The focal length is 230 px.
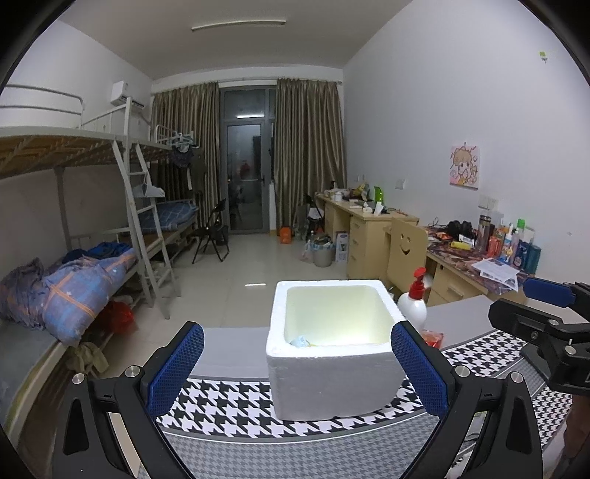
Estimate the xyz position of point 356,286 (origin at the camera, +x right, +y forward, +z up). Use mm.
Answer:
(99, 367, -49)

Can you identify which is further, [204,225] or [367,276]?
[204,225]

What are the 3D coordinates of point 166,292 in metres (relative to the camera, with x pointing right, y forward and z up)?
(-1.317, 2.010, -0.360)

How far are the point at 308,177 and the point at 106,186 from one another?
3050mm

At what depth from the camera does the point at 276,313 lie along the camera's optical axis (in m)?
0.30

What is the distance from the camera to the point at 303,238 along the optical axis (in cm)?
354.9

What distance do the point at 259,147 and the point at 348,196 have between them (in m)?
1.78

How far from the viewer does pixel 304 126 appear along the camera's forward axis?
3.31m

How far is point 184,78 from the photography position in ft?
8.66

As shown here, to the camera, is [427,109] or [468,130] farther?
[427,109]

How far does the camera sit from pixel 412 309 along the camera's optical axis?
34.1cm

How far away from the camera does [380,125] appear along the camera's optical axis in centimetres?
227.8

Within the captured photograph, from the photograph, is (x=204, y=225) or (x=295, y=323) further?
(x=204, y=225)

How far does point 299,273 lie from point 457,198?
5.788ft

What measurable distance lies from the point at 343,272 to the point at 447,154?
5.420 ft

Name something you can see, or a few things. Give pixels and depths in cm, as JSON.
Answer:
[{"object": "red packet", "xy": [433, 337], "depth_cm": 40.7}, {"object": "white foam box", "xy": [332, 354], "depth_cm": 22.4}]

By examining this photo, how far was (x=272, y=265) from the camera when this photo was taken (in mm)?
2694

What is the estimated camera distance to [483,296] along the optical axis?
0.58m
